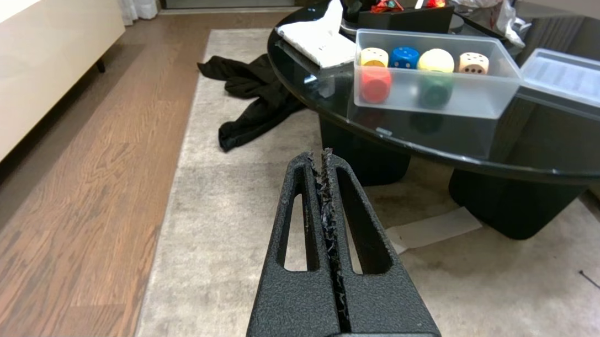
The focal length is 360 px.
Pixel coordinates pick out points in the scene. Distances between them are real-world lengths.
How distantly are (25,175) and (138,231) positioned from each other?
1.552 feet

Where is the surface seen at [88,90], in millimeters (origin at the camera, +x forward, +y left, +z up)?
(1490, 886, 330)

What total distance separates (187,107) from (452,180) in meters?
0.97

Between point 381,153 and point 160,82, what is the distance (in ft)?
3.42

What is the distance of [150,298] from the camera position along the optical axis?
78.5cm

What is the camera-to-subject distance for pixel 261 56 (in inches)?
58.72

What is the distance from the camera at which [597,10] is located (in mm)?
1339

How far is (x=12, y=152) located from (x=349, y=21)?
1.14 m

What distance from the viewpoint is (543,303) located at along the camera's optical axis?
2.644 feet

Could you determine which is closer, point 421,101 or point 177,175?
point 421,101

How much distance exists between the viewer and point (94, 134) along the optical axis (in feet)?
4.09

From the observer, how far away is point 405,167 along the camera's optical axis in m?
1.05

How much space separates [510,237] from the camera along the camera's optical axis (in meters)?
0.94

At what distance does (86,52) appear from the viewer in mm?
1394

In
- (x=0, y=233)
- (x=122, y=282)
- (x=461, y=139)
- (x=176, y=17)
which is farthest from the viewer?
(x=176, y=17)

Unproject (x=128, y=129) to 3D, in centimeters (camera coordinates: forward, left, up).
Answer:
(127.5, 61.0, 13.9)

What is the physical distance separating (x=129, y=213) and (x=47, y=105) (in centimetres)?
52.9

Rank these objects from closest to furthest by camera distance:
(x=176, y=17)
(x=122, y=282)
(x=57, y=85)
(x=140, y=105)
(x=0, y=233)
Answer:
(x=122, y=282)
(x=0, y=233)
(x=57, y=85)
(x=140, y=105)
(x=176, y=17)

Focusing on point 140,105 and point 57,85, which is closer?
point 57,85

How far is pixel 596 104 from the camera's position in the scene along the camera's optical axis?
2.128ft

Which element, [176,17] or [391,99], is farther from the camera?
[176,17]

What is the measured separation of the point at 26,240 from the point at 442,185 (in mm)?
1146

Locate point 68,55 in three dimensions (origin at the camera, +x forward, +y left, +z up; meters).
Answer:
(1.270, 0.831, 0.407)
